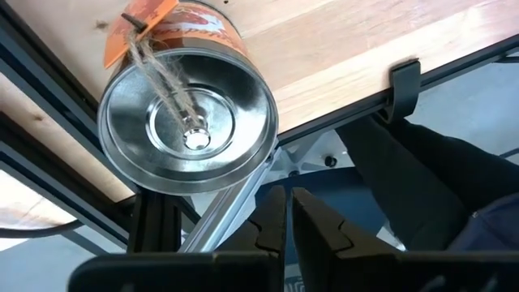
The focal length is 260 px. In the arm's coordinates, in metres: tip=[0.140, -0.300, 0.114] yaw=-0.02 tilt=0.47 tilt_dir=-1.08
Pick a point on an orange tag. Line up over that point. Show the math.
Orange tag: at (143, 13)
Going straight down, the gripper lands at: (267, 147)
Offset right in the picture ~ -0.042 m
Offset up in the picture ~ 0.059 m
Picture right, in the arm's axes = (cos(yaw), sin(yaw)) = (cos(-0.02), sin(-0.02)) = (1.000, -0.020)
Picture up, in the arm's axes = (-sin(yaw), cos(yaw)) = (0.020, 1.000)
Move = offset right * picture right + offset up * picture up = -0.042 * (1.000, -0.020) + 0.059 * (0.020, 1.000) = (-0.041, 0.060) m
Goal = tip + move = (0.140, -0.300) + (-0.041, 0.060) = (0.099, -0.240) m
Length of the move = sqrt((-0.041)**2 + 0.060**2) = 0.073 m
Lined up to begin with (within 0.02 m)? 0.073 >= 0.02, so no
